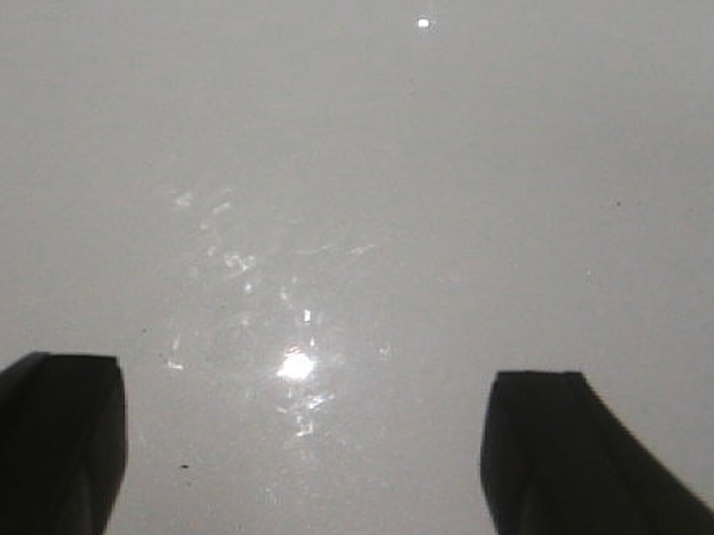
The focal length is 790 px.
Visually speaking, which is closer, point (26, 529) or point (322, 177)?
point (26, 529)

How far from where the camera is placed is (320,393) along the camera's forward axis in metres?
0.340

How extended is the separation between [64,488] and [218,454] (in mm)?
248

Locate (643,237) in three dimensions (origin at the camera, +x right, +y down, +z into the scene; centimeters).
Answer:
(13.3, -1.4, 38.1)

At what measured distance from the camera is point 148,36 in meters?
0.501

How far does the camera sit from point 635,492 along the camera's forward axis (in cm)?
8.8

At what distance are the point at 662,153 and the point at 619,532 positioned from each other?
36.5 centimetres

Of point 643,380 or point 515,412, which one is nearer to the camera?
point 515,412

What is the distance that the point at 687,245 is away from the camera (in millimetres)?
377

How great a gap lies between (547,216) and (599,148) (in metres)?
0.055

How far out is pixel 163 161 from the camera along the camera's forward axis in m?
0.431

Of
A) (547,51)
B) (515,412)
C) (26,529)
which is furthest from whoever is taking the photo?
(547,51)

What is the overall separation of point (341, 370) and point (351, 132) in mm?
150

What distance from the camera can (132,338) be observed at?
0.362 m

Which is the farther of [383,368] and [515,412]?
[383,368]

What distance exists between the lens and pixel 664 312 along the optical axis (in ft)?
1.169

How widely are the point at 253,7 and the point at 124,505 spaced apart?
33.2cm

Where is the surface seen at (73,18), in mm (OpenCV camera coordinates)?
(-189, -166, 519)

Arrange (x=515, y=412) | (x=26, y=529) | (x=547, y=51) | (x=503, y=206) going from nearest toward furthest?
(x=26, y=529) < (x=515, y=412) < (x=503, y=206) < (x=547, y=51)

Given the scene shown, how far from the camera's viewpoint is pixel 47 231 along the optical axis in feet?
1.329

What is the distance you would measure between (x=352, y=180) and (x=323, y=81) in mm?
83

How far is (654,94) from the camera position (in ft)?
1.441

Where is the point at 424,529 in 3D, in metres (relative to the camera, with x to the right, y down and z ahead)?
(0.025, 0.097, 0.304)
